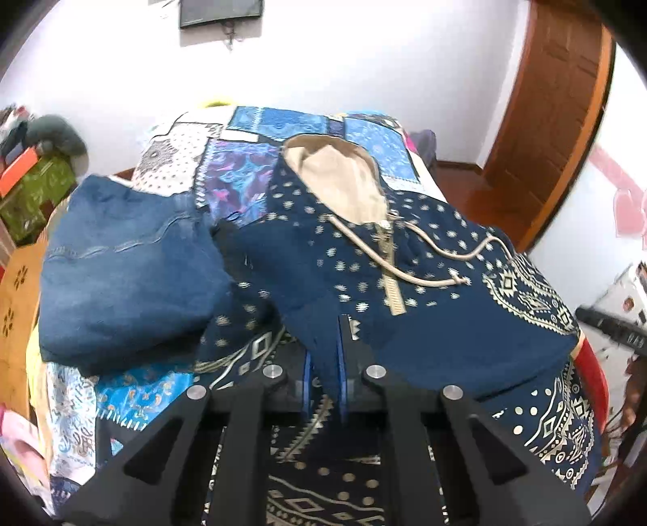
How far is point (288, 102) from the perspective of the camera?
1163mm

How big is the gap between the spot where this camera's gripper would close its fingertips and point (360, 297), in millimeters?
147

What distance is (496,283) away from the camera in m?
0.25

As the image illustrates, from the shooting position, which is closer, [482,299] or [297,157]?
[482,299]

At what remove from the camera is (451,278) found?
260 mm

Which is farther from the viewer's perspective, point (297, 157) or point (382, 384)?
point (297, 157)

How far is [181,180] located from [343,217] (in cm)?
32.1

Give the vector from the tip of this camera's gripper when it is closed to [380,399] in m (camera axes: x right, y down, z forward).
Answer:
(0.018, 0.008, -0.063)

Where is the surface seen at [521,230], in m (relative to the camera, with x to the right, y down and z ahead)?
(1.455, -0.226, 1.396)

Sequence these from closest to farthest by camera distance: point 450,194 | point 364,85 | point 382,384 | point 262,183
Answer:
point 382,384
point 262,183
point 364,85
point 450,194

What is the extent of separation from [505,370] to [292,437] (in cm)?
19.0

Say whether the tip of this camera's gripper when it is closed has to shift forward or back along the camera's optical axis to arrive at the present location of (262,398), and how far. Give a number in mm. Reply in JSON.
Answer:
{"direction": "back", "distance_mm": 66}

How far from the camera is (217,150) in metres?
0.46

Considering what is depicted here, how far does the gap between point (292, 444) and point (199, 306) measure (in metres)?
0.14

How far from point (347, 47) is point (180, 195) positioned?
4.253 ft

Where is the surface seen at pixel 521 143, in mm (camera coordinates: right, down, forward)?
(1552, -933, 1325)

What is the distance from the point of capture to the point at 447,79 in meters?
1.20

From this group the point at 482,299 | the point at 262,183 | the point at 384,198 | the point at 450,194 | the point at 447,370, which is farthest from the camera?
the point at 450,194

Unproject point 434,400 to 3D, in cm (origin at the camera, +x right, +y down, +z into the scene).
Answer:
(3.5, 4.4, 6.4)

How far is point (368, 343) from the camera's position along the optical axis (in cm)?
22.3

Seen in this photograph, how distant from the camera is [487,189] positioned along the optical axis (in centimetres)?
173.1

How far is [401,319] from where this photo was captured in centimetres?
24.1

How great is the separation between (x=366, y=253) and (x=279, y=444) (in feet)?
0.71

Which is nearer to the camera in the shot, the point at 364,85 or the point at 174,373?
the point at 174,373

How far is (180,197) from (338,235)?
0.22 m

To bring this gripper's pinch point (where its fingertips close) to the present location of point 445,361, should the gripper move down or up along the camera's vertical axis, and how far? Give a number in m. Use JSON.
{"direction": "down", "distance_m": 0.051}

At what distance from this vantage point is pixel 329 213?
12.18 inches
